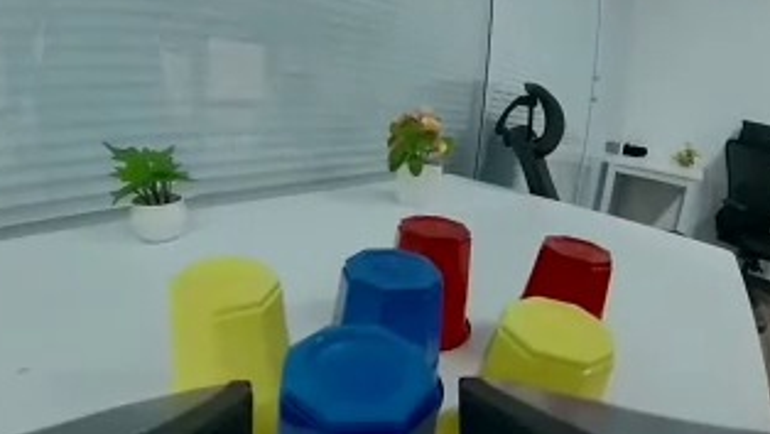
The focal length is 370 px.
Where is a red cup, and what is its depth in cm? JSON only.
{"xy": [570, 270], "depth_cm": 20.6}
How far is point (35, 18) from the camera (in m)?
0.306
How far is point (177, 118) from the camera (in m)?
0.454
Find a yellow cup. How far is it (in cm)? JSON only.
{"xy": [226, 305], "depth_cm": 13.7}
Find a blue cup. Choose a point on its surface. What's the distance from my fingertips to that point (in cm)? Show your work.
Where the fingertips would meet: at (383, 377), depth: about 11.0 cm
Blue cup: at (386, 288), depth: about 15.8 cm
Ahead = object depth - fingertip depth = 15.8 - 11.0 = 4.8 cm
Right of the fingertips: about 0.4 cm
Down from the fingertips: about -1.8 cm
Distance = sqrt(ahead^2 + right^2 + down^2) = sqrt(4.8^2 + 0.4^2 + (-1.8)^2) = 5.1 cm
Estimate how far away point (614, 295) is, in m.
0.328
